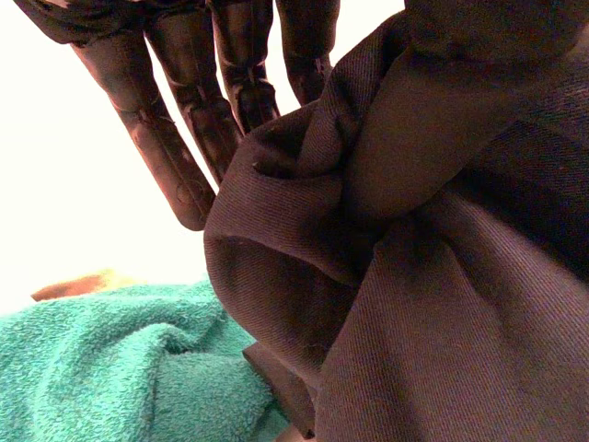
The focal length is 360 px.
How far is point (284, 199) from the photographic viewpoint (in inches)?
3.22

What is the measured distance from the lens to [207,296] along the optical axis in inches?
11.88

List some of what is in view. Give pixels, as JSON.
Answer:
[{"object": "towel", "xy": [102, 369]}]

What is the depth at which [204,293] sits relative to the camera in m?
0.306
